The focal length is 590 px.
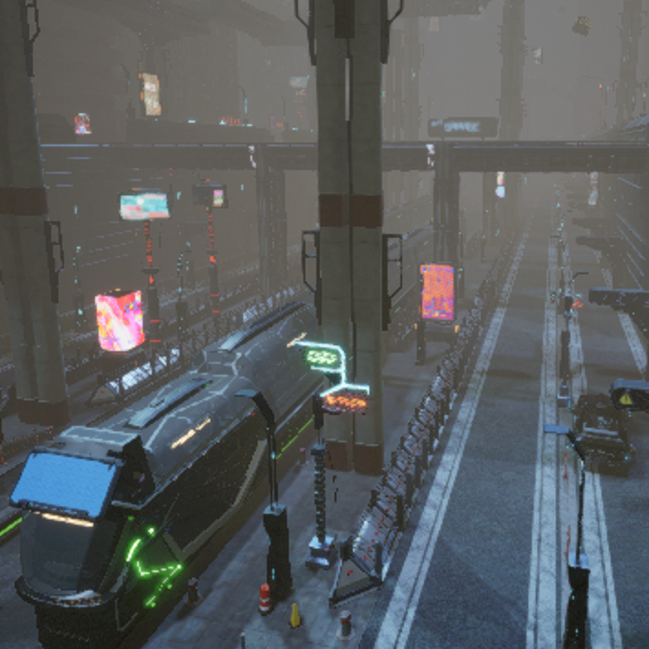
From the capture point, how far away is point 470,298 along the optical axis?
45067mm

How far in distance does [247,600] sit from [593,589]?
9.28 metres

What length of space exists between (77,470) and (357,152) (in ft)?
38.8

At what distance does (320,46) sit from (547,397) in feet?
62.2

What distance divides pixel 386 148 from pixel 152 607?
97.9 ft

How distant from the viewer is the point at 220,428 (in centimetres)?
1838

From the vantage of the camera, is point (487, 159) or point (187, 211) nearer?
point (487, 159)

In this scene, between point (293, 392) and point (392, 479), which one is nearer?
point (392, 479)

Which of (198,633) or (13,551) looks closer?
(198,633)

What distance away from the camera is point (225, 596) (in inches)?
671

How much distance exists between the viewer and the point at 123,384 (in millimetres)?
30285

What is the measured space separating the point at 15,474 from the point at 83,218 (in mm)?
26142

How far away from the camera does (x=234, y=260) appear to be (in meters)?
63.0

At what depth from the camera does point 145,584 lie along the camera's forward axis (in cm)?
1653

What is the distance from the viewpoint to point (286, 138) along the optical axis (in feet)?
258

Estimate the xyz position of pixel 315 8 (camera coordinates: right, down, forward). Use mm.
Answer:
(-254, -10238, 17909)

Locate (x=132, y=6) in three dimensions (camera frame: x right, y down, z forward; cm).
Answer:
(-1580, -2681, 4835)

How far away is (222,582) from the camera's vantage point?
17566 mm

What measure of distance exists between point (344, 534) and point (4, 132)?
19946 mm

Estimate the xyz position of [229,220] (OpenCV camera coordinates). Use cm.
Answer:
(-992, -1173, 6435)

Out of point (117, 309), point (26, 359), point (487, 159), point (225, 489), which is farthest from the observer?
point (117, 309)

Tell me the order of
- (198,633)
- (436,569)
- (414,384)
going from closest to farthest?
(198,633)
(436,569)
(414,384)

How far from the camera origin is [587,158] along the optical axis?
112 feet
